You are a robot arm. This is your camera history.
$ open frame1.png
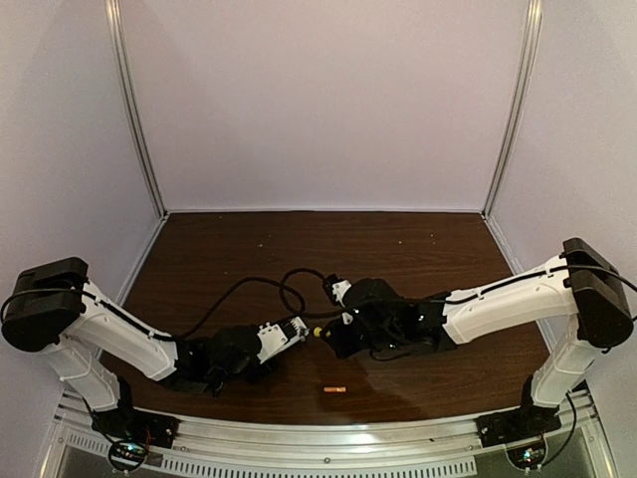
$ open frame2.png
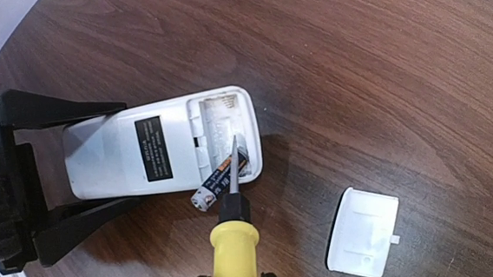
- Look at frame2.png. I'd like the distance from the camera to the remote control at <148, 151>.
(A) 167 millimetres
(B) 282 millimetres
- A
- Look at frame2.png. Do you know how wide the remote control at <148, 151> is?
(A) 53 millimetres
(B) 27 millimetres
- A
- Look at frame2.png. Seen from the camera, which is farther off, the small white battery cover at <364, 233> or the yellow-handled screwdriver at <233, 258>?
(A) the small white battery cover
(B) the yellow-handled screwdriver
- A
